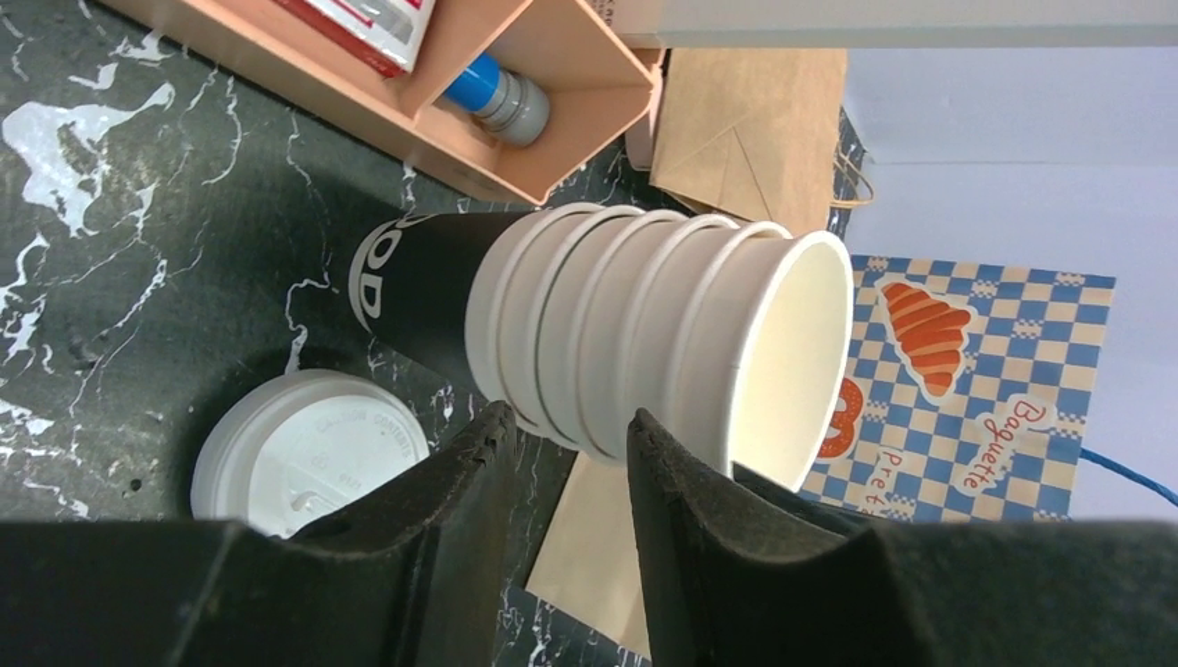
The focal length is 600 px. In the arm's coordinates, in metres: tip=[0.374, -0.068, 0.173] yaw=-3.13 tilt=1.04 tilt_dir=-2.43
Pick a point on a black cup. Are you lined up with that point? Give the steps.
Black cup: at (410, 299)
Where the gripper would land if lowered vertically: (265, 315)
Offset right in the image ~ 0.025 m
Offset up in the image ~ 0.011 m
Image right, in the arm's axes = (cos(yaw), sin(yaw)) = (cos(-3.13), sin(-3.13)) = (-1.000, -0.012)
Image up, in the arm's axes = (-sin(yaw), cos(yaw)) = (0.012, -1.000)
Move = offset right * image right + offset up * image up = 0.025 * (-1.000, -0.012) + 0.011 * (0.012, -1.000) = (-0.025, -0.011) m
Target = tip + move = (0.374, -0.068) + (-0.025, -0.011) = (0.349, -0.079) m
Length of the move = sqrt((-0.025)**2 + (-0.011)**2) = 0.027 m
Lined up (within 0.02 m)? 0.027 >= 0.02, so no
